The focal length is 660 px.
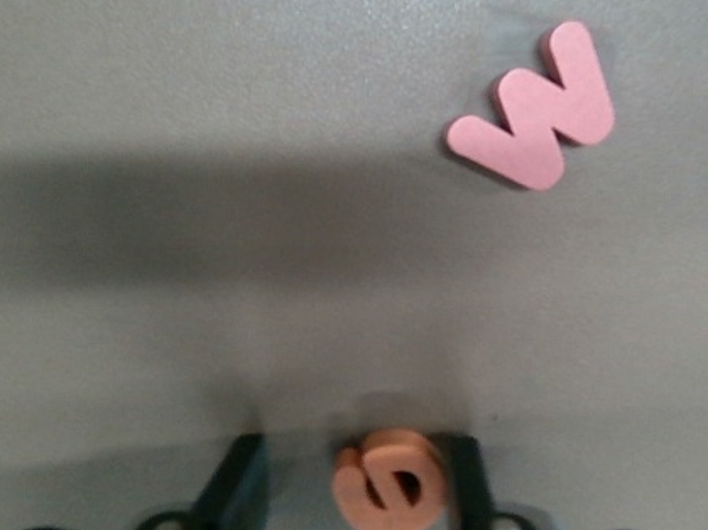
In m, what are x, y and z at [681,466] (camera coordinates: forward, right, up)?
(0.161, 0.083, -0.051)

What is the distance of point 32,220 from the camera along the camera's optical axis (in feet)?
0.478

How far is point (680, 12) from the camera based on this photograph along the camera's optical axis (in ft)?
0.439

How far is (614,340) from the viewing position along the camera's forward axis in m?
0.152

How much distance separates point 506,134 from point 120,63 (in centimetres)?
8.1

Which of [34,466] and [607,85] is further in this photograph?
[34,466]

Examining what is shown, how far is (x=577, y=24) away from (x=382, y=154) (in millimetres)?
48

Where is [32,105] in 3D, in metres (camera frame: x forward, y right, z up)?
(0.140, -0.067, 0.033)

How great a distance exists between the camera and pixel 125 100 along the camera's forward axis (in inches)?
5.48

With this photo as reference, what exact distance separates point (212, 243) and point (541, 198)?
0.074 meters

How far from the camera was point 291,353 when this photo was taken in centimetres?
15.3

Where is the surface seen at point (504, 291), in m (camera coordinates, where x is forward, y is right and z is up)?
(0.150, 0.035, -0.006)

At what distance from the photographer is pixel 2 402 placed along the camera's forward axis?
15.6 centimetres

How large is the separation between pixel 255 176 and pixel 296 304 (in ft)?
0.099

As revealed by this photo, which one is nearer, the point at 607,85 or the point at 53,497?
the point at 607,85

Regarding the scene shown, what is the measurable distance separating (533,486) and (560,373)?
3.0cm

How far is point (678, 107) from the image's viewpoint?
0.139 meters

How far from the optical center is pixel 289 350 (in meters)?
0.153

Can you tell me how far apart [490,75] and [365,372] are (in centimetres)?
7.3

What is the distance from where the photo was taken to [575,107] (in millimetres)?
132
